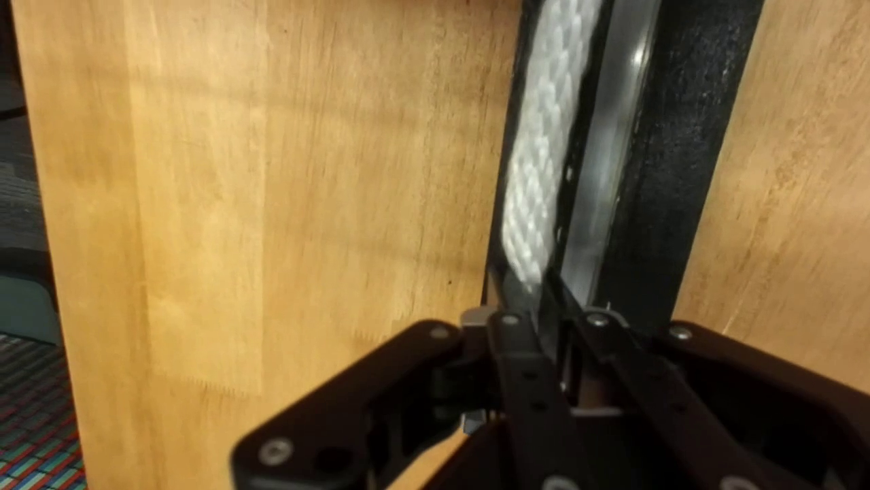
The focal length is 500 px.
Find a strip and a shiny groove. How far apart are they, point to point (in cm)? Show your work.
Strip: pixel (686, 130), depth: about 15.6 cm
Shiny groove: pixel (608, 143), depth: about 16.2 cm
Gap across the image: about 2.2 cm
Depth gap = 16.2 - 15.6 = 0.6 cm
Distance = sqrt(gap across the image^2 + depth gap^2) = sqrt(2.2^2 + 0.6^2) = 2.3 cm
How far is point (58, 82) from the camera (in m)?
0.264
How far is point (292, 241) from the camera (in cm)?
26.5
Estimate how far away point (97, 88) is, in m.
0.260
